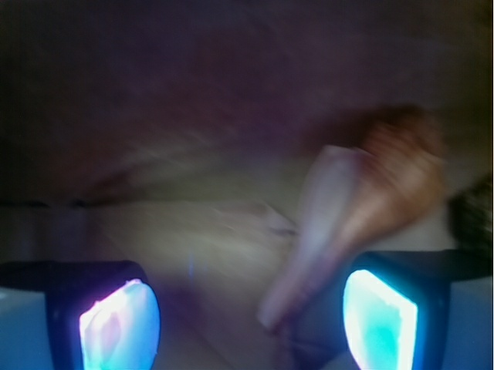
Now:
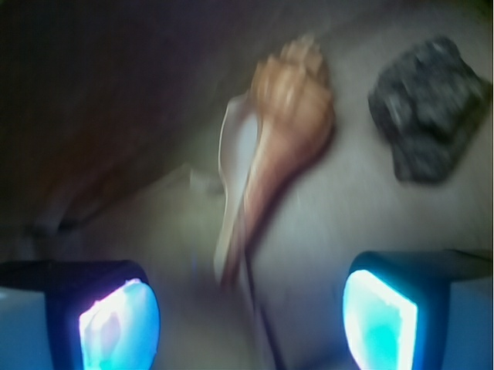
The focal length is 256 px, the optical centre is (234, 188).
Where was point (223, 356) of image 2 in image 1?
out of view
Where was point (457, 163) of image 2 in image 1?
out of view
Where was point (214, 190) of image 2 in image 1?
[276, 229]
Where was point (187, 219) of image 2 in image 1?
[234, 249]
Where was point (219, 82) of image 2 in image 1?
[316, 120]
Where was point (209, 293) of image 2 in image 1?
[241, 335]
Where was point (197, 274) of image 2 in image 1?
[232, 311]
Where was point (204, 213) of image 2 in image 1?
[257, 249]
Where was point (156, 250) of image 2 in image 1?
[186, 271]
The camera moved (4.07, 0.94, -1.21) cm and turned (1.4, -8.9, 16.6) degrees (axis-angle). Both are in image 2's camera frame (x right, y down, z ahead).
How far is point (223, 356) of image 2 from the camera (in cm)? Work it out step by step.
In image 1: out of view, so can't triangulate
Estimated depth ≈ 9.2 cm
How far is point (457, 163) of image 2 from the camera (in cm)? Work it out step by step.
In image 1: out of view, so can't triangulate
Estimated depth ≈ 7.2 cm
